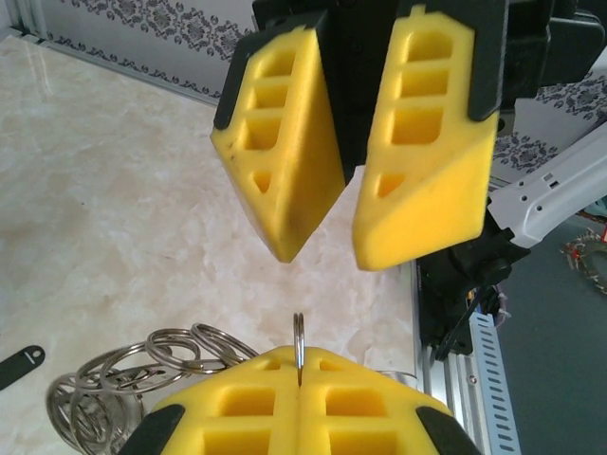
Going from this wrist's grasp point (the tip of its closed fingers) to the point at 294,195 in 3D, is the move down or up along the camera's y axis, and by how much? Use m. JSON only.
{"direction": "up", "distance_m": 0.043}

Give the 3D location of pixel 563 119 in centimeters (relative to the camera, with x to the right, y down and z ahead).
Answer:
(46.7, -19.4, 64.6)

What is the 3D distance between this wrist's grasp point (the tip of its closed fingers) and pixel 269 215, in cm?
3.9

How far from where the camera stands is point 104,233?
0.438m

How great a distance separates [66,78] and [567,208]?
0.704 meters

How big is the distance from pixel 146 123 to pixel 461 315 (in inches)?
20.96

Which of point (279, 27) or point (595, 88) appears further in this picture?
point (595, 88)

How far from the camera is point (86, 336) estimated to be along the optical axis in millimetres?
365

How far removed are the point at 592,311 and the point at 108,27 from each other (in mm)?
954

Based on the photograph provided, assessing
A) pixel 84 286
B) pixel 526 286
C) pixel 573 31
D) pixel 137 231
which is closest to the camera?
pixel 573 31

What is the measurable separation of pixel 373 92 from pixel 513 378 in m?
0.490

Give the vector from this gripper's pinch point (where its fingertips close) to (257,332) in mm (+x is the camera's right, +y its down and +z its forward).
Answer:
(-45, 80, 325)

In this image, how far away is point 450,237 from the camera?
0.090 meters

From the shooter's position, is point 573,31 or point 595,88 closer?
point 573,31

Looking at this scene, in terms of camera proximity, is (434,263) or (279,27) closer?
(279,27)

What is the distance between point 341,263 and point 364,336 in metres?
0.105

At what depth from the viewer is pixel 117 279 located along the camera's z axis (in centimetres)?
40.9

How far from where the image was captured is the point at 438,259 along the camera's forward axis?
49.1 centimetres

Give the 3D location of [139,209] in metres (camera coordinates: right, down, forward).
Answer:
(-0.200, -0.027, 0.472)

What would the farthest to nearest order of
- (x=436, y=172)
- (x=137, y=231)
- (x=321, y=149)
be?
(x=137, y=231)
(x=321, y=149)
(x=436, y=172)

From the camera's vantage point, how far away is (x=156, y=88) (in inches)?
24.62

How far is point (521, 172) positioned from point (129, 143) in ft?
2.354

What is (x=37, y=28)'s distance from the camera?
2.190ft

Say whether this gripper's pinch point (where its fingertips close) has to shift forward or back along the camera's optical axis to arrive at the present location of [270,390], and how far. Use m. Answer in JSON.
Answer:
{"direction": "back", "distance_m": 0.023}

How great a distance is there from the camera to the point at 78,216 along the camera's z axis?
44.1cm

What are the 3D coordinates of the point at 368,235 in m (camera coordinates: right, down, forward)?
(0.015, 0.001, 0.077)

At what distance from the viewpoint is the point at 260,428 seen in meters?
0.059
